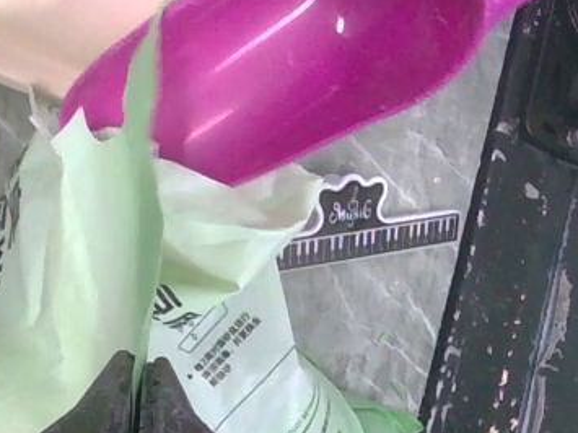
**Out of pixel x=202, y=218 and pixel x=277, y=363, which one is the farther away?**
pixel x=277, y=363

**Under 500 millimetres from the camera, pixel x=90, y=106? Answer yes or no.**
Yes.

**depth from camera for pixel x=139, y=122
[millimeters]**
170

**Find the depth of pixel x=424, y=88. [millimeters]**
188

